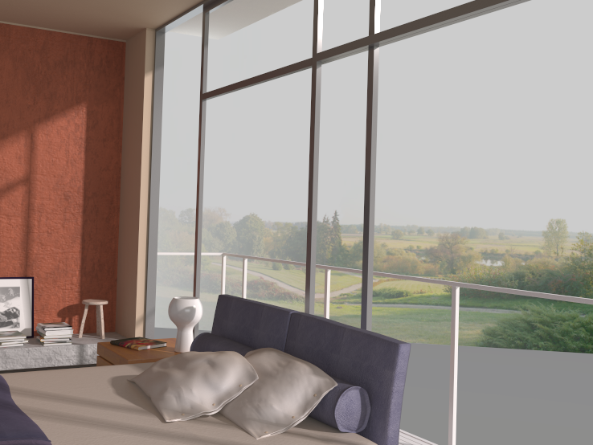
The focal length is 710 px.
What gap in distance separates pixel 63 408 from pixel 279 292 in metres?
20.4

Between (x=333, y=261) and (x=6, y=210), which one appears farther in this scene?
(x=333, y=261)

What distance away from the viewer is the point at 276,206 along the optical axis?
23454 millimetres

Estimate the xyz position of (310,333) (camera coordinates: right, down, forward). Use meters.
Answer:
(0.07, 0.53, 3.45)

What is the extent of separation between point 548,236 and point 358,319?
20.9 ft

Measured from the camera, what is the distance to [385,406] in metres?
2.92

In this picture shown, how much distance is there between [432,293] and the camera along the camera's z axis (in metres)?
22.8

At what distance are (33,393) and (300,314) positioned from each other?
1.33 m

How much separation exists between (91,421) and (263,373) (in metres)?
0.76

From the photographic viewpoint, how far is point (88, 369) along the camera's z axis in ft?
12.8

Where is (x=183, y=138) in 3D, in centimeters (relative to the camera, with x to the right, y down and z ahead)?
(-382, -284, 2386)

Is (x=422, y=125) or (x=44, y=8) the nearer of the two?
(x=44, y=8)

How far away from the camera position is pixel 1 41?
6332 millimetres

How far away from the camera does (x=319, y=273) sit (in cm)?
2327

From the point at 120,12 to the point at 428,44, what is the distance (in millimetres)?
18211

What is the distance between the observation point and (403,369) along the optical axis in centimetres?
294

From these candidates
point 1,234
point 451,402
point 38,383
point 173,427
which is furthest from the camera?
point 1,234

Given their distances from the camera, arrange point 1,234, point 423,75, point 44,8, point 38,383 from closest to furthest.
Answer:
1. point 38,383
2. point 44,8
3. point 1,234
4. point 423,75

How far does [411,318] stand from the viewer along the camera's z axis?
22890mm

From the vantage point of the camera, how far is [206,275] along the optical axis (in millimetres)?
23747

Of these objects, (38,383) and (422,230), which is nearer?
(38,383)

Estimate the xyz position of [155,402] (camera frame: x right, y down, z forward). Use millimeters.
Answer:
(-621, 793, 3135)

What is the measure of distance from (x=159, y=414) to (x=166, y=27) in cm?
422
